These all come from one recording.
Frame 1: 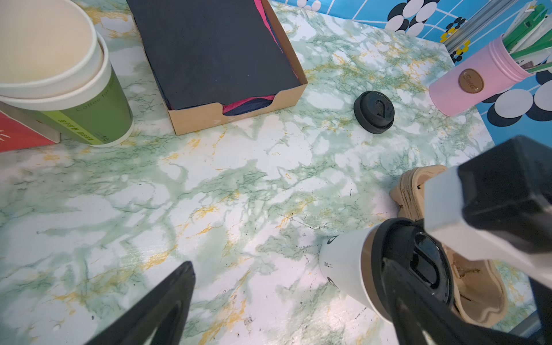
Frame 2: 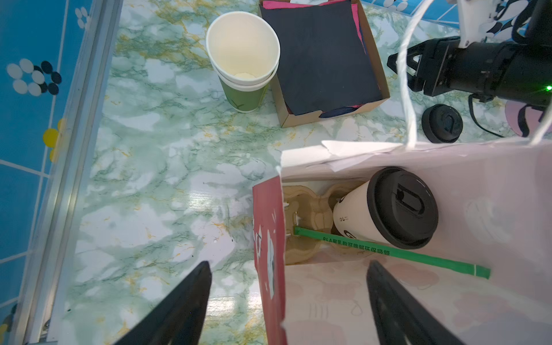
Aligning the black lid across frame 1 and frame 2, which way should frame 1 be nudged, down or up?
down
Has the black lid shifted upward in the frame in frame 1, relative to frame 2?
yes
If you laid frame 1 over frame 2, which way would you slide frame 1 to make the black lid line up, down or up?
down
